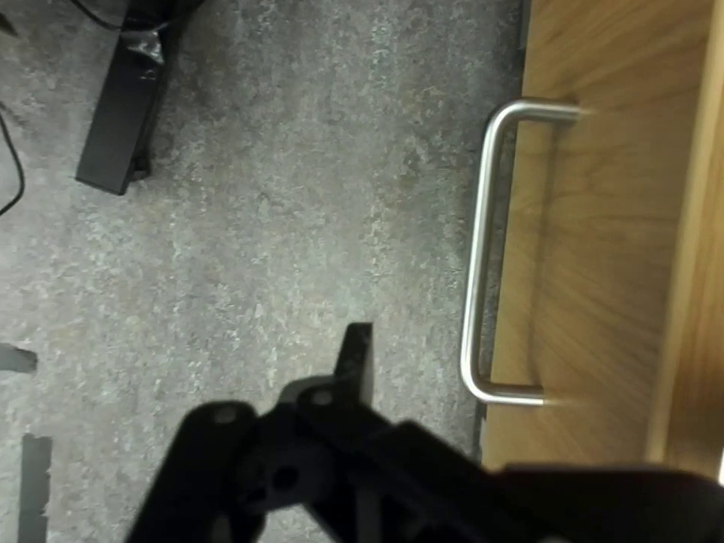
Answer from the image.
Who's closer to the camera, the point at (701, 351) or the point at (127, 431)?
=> The point at (701, 351)
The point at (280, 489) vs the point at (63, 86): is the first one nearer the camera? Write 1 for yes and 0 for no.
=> 1
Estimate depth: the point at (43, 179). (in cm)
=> 95.1 centimetres
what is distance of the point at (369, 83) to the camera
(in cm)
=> 92.2 centimetres
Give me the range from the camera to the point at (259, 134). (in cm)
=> 93.7 centimetres
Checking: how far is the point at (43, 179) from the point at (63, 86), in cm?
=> 15.4 centimetres
